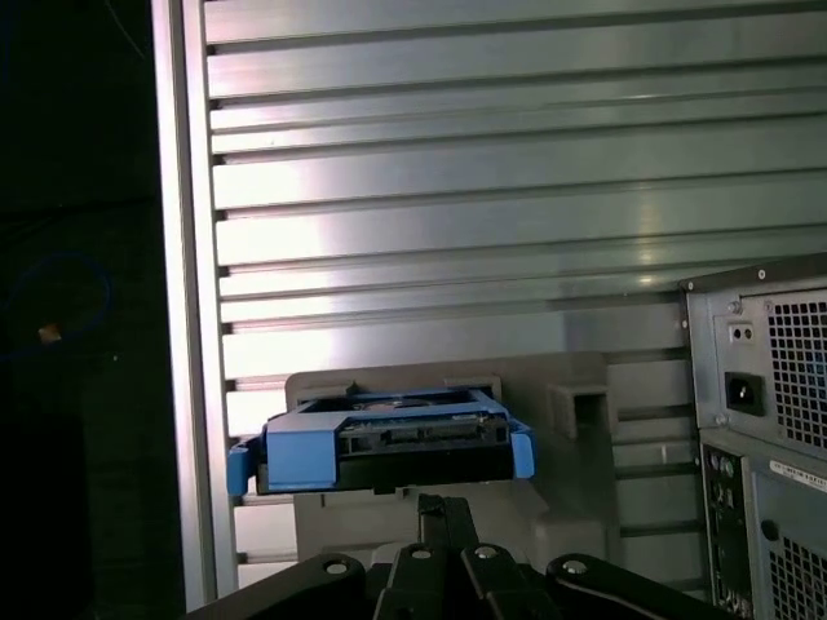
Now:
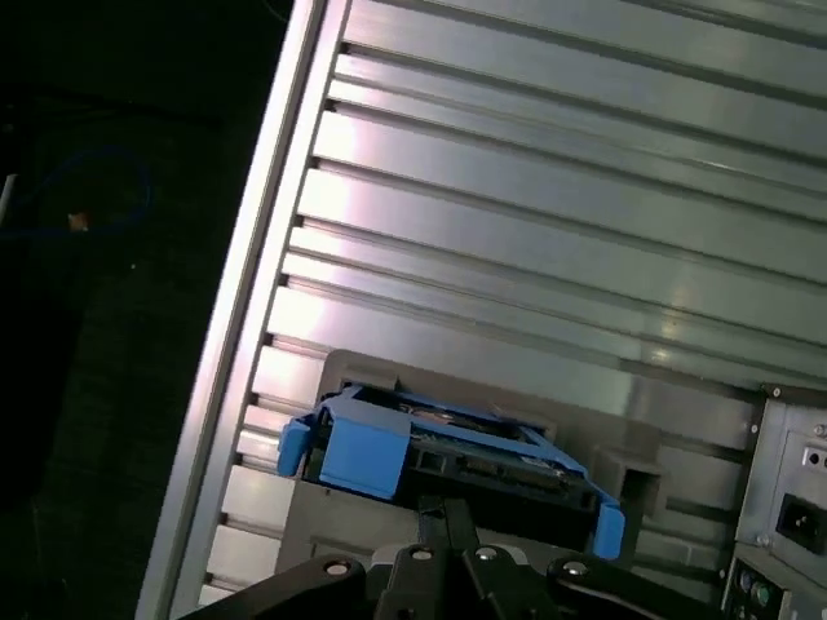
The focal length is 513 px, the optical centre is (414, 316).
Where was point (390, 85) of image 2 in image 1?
[271, 124]
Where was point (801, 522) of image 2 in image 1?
[743, 393]
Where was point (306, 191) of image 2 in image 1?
[221, 243]
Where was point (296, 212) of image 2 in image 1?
[218, 264]
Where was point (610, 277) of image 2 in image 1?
[515, 231]
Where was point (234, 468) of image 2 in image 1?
[237, 509]
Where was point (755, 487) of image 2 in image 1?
[701, 375]
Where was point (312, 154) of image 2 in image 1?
[215, 208]
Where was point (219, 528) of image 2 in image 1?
[240, 567]
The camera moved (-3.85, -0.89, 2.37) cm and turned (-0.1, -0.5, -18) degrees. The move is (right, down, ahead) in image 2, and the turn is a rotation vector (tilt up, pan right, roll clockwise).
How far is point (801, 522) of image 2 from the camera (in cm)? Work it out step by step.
Same point in image 1: (743, 393)
Lens distortion: small
With the camera's turn undone = (743, 393) rotated by (0.1, 0.5, 18) degrees = (709, 492)
Shift in x = 709 − 801 = -92 px
Pixels from centre = 709 − 414 = 295 px
Depth = (focal length × move right − pixels from centre × move ahead) / shift = (513 × (-3.85) − 295 × 2.37) / (-92) = (-1975.05 − 699.15) / (-92) = -2674.2 / (-92) = 29.1 cm
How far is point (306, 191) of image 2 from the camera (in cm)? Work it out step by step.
Same point in image 1: (221, 243)
Lens distortion: small
With the camera's turn undone = (221, 243) rotated by (0.1, 0.5, 18) degrees = (258, 187)
Shift in x = 258 − 306 = -48 px
Pixels from centre = 258 − 414 = -156 px
Depth = (focal length × move right − pixels from centre × move ahead) / shift = (513 × (-3.85) − (-156) × 2.37) / (-48) = (-1975.05 − (-369.72)) / (-48) = -1605.33 / (-48) = 33.4 cm
